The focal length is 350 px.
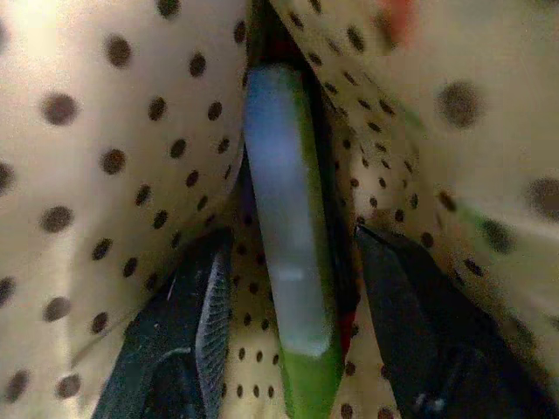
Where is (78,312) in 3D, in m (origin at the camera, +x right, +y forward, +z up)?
(-0.037, 0.065, -0.020)

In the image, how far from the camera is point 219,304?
2.91 inches

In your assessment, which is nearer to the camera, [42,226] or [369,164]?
[42,226]

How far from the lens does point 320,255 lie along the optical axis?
12.3 centimetres

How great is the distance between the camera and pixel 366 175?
0.386ft

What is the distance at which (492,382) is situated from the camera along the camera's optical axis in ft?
0.184

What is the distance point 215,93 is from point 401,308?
6.0cm

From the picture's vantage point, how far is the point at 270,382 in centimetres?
13.3

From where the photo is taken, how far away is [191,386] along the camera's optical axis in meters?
0.061

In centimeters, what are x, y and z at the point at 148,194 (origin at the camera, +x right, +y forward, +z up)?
(-2.5, 6.8, 0.3)

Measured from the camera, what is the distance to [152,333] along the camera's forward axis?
62mm

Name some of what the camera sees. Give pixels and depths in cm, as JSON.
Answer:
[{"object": "light green marker", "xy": [288, 236], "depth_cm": 12.0}]

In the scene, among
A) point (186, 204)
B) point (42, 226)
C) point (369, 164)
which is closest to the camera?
point (42, 226)

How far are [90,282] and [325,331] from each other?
9.0cm

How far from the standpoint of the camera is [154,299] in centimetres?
6.7

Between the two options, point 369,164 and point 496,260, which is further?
point 369,164
